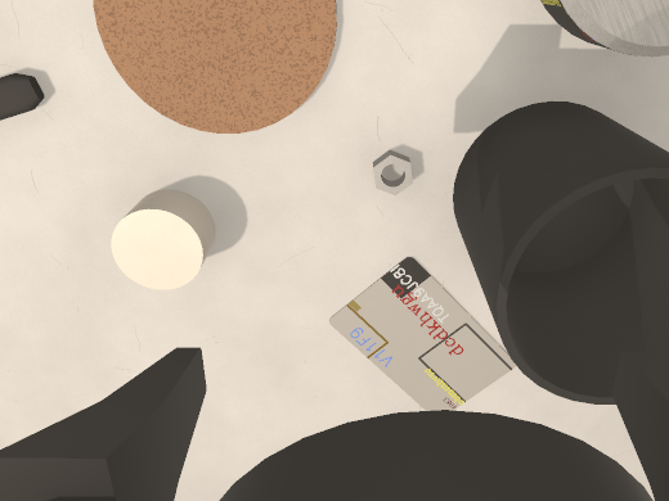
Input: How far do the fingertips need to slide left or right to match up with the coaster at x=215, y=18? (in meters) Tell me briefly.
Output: Just about 0.071m left.
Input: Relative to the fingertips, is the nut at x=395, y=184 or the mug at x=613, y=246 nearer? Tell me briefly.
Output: The nut is closer.
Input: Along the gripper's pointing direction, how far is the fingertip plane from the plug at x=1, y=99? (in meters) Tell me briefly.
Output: Close to 0.114m.
